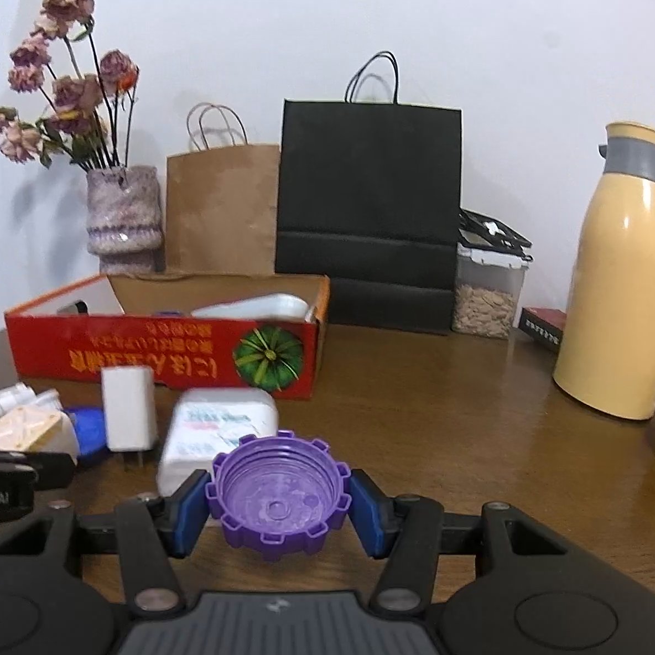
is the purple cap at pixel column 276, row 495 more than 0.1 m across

No.

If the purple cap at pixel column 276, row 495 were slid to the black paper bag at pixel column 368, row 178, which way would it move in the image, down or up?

Up.

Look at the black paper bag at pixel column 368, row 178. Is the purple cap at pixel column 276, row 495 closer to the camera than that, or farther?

Closer.

